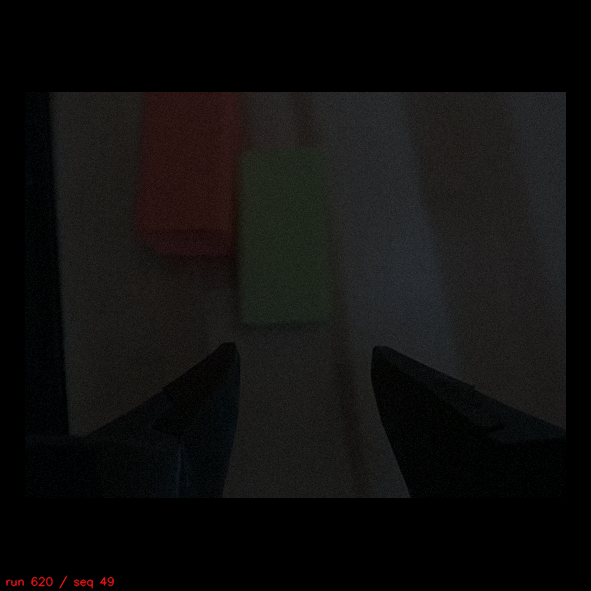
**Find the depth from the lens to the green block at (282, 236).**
~124 millimeters

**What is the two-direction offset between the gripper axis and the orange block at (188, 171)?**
Left: 37 millimeters; up: 52 millimeters

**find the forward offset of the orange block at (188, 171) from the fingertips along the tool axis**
~22 millimeters

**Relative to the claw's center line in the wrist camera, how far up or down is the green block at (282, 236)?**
Up: 31 millimeters

